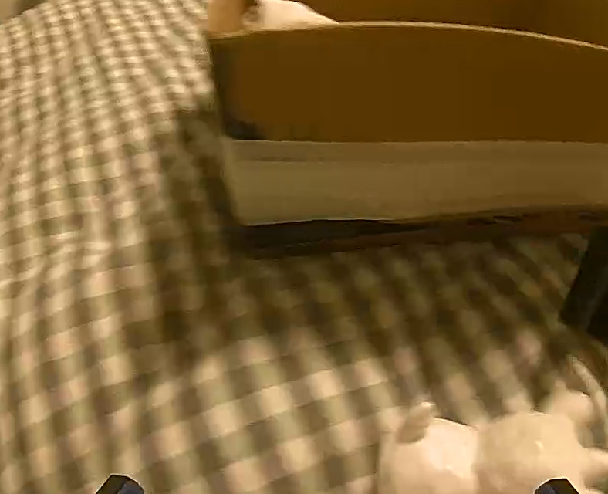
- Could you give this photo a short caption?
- Robot's view over a checked cloth
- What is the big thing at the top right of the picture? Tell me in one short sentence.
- It is an open brown box with a pale band along its side.
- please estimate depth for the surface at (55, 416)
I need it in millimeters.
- 152 mm
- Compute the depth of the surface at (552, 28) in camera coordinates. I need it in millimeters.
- 279 mm
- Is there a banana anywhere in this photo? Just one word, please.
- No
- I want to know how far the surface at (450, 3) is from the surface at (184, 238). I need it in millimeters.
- 251 mm
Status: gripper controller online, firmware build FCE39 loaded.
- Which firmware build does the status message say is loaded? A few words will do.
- Build FCE39
